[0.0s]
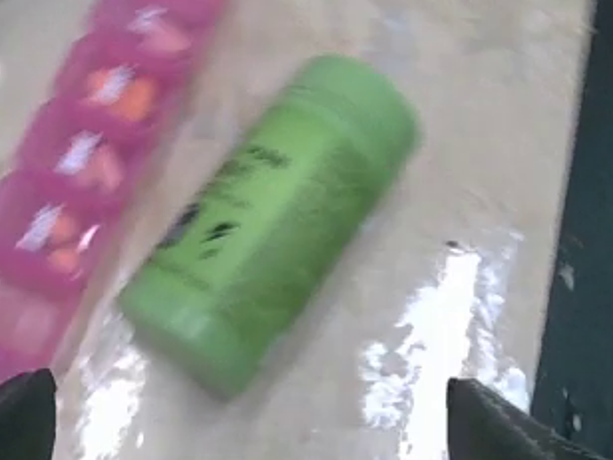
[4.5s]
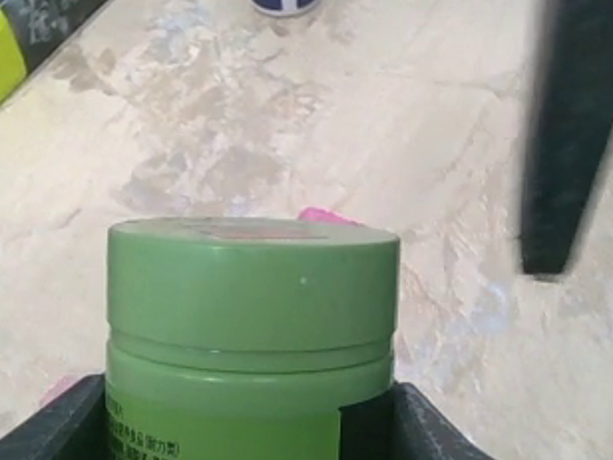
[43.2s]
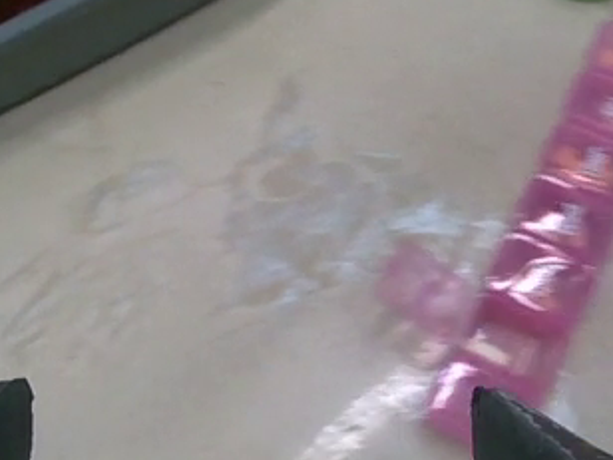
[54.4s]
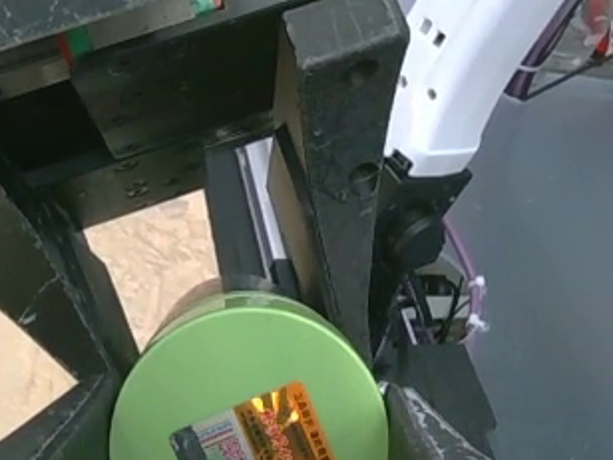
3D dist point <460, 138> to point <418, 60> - 48 mm
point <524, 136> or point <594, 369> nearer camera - point <594, 369>
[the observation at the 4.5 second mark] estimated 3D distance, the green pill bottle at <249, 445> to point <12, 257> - 337 mm
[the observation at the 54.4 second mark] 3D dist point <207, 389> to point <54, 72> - 65 mm
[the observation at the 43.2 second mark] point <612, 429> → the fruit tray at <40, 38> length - 291 mm
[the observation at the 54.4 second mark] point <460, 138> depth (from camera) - 413 mm
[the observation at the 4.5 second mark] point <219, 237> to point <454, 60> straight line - 423 mm
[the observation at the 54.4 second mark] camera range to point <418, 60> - 395 mm
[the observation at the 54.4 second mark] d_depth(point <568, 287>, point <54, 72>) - 468 mm
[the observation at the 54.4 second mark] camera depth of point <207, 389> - 134 mm
